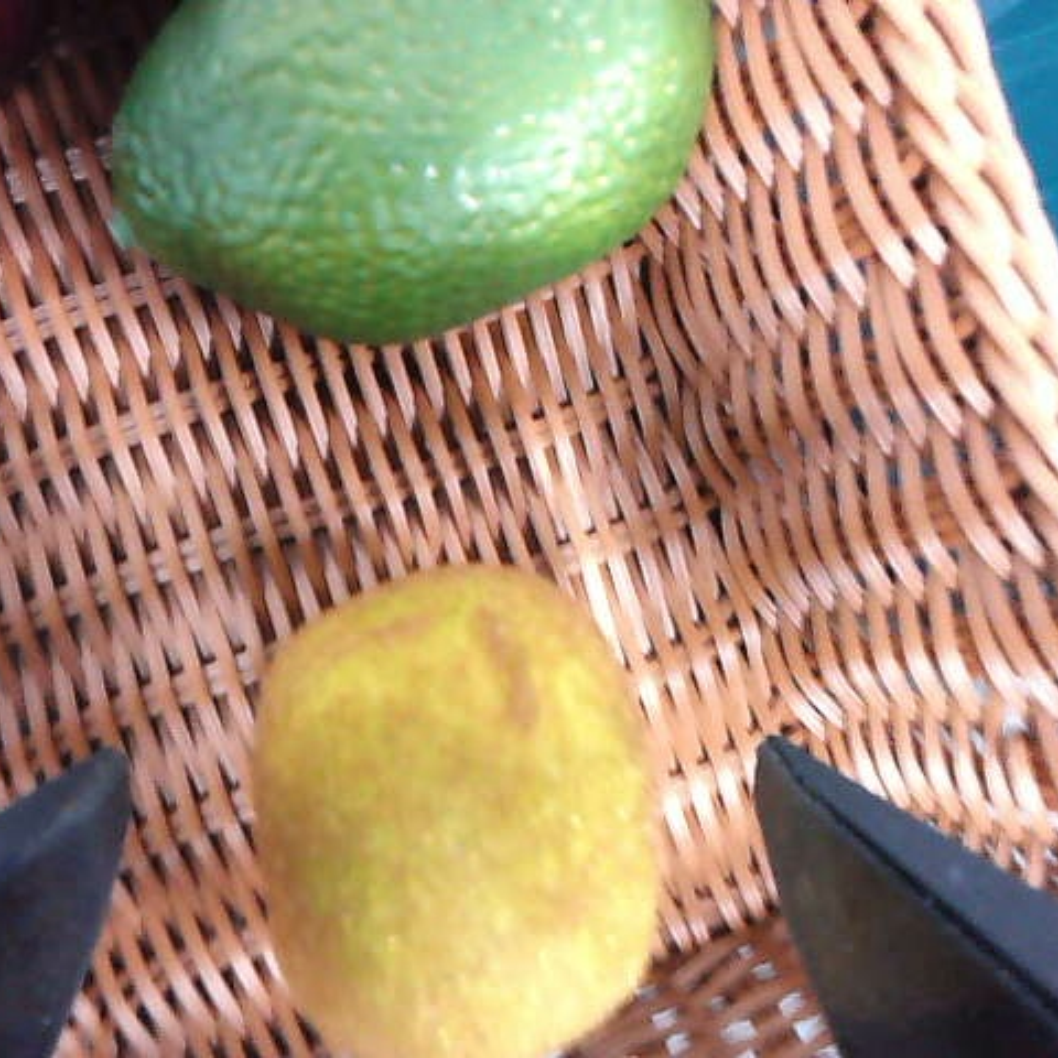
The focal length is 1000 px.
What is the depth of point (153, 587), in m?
0.168
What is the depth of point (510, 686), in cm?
12.6
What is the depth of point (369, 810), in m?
0.123
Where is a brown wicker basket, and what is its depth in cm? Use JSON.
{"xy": [45, 486], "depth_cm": 16.9}
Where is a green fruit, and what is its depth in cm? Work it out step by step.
Pixel: (373, 170)
Edge pixels: (115, 170), (682, 170)
Apparent span = 682 - 115 = 567 px
Real span ≈ 7.5 cm
Depth = focal length × real span / apparent span = 1000 × 7.5 / 567 = 13.2 cm
